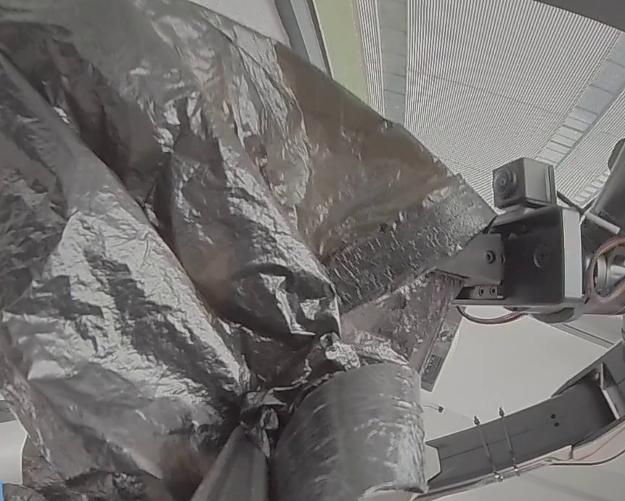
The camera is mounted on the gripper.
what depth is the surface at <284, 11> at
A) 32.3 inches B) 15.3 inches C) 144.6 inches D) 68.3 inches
A
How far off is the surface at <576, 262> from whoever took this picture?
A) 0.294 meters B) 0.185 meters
B
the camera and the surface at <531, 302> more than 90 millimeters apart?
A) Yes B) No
A
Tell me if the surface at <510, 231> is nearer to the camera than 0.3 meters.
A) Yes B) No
A
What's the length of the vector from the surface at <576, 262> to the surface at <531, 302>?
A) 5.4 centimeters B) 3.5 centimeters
B
